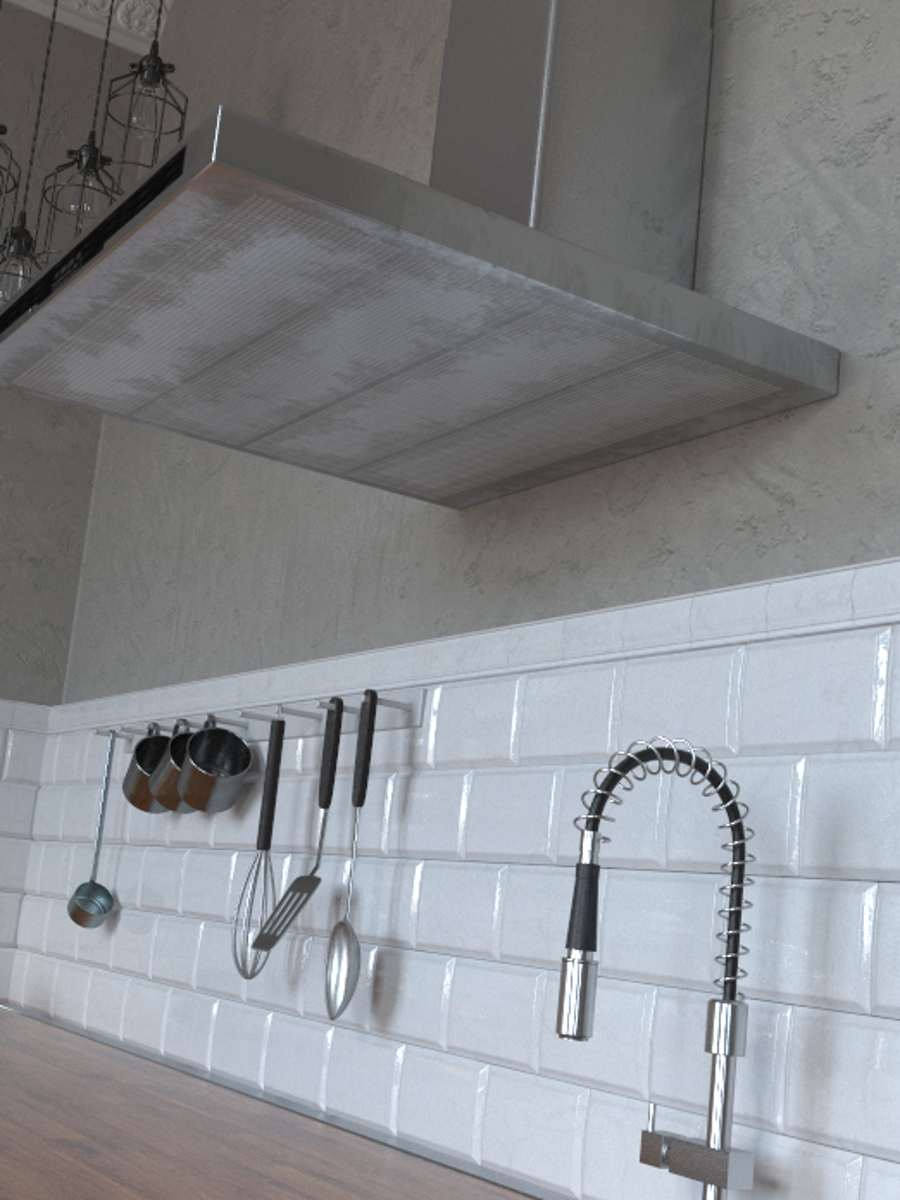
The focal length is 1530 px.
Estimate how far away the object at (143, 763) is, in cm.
270.1
